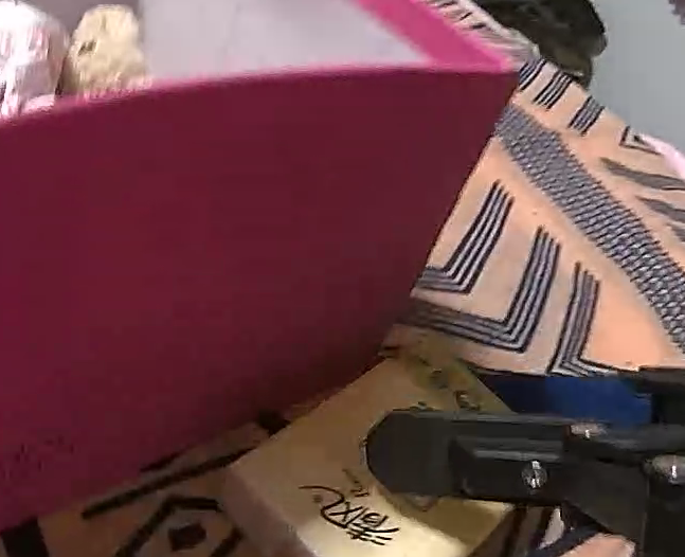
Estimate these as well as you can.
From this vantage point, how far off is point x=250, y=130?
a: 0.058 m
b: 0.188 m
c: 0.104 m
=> c
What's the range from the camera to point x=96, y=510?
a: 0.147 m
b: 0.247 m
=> a
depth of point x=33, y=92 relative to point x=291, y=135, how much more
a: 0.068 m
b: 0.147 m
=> a
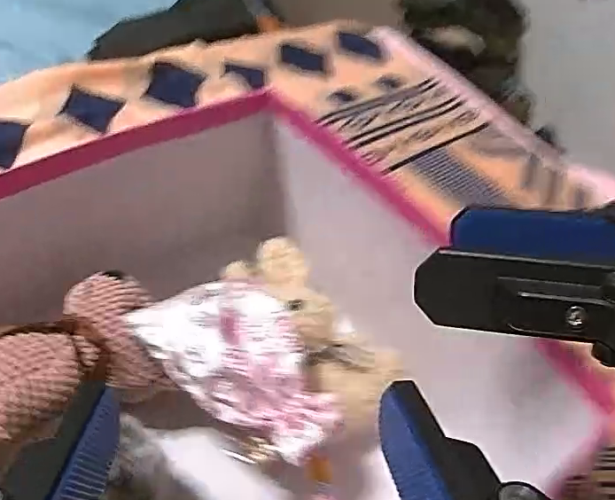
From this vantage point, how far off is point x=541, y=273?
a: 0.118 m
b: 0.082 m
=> a
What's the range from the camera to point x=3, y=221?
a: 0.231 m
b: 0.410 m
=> a
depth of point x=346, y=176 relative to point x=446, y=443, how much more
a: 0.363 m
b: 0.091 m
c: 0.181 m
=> c
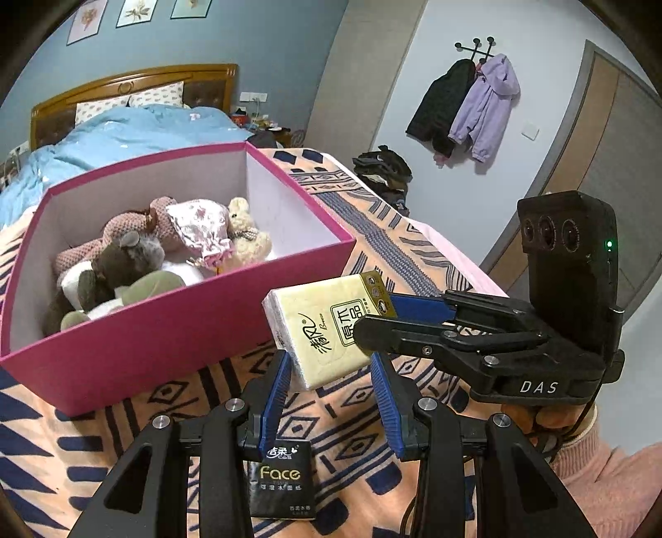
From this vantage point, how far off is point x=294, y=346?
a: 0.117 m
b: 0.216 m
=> a
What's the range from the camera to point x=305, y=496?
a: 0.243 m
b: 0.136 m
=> b
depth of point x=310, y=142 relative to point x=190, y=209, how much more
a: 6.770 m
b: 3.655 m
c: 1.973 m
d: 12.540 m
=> c
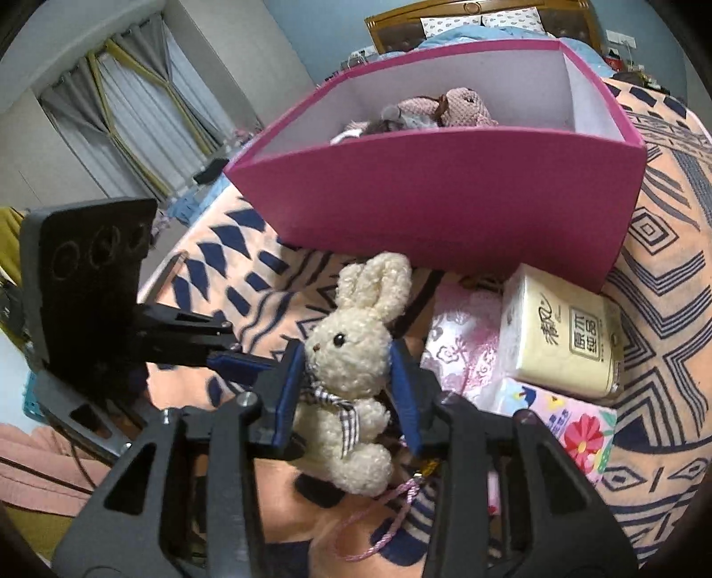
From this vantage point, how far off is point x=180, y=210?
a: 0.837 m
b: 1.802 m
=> b
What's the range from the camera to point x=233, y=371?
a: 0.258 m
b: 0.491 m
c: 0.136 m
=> c
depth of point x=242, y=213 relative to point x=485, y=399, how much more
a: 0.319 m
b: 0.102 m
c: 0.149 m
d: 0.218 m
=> a
